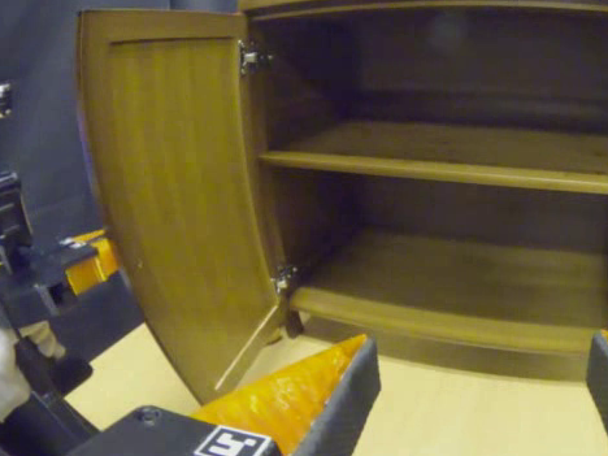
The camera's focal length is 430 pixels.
distance camera the shoe cabinet at (477, 134)
Answer in millimeters. Roughly is fine. -> 605mm
What's the distance from my viewpoint to pixel (234, 116)? Answer in millimeters. Roughly is fine. -> 543mm
What's the camera's distance to pixel (444, 309)? Answer in millimeters. Roughly is fine. -> 634mm
what is distance of pixel (556, 120) to the camera
Answer in millimeters. Roughly is fine. -> 632mm
